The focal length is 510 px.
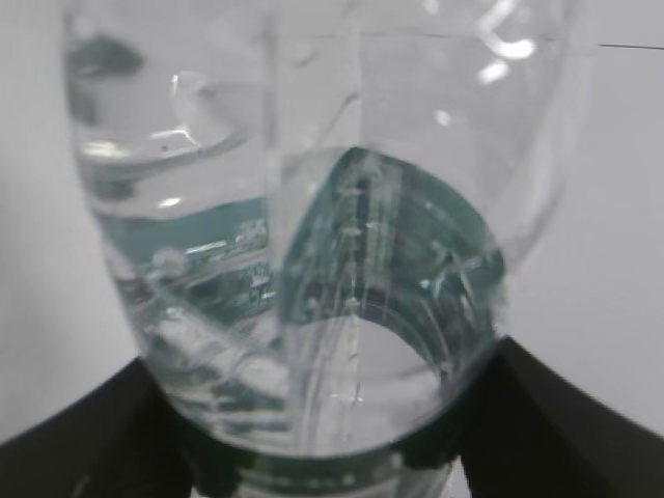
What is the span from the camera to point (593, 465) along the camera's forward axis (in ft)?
0.202

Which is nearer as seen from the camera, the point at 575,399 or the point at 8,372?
the point at 575,399

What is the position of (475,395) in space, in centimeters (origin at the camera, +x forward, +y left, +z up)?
(9.8, -2.7, -3.2)

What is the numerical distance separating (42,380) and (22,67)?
11.3 cm

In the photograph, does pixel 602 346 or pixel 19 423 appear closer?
pixel 19 423

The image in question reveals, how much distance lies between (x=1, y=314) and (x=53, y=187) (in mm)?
51

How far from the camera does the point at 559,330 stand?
0.314m

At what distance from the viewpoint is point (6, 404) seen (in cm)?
17.5

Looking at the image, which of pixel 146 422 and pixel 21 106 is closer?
pixel 146 422

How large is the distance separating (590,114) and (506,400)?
0.282m

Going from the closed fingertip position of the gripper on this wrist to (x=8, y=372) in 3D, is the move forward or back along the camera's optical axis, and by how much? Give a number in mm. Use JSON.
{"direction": "forward", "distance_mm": 54}

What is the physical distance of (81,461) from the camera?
0.063 meters

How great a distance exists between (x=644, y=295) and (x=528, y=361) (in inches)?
9.89

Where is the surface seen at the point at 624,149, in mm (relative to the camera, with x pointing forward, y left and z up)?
(309, -174, 48)

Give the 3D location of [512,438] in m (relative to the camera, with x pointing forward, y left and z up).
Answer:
(0.081, -0.028, -0.033)

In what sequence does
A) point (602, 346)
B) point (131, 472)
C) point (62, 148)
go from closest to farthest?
point (131, 472) → point (62, 148) → point (602, 346)

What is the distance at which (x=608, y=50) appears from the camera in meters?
0.316

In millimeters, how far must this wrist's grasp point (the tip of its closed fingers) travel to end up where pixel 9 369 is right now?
125

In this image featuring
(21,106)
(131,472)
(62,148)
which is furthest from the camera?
(62,148)

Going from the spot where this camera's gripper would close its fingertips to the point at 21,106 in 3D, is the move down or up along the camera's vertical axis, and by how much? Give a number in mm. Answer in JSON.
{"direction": "up", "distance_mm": 68}

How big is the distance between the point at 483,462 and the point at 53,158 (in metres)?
0.180

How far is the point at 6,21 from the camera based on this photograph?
0.545ft

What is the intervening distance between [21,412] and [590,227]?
0.304m

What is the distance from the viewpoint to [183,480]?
0.312 ft

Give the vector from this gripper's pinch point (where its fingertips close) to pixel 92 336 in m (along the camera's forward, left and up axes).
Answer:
(0.106, 0.106, -0.022)

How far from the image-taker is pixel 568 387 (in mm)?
83

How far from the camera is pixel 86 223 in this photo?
8.55 inches
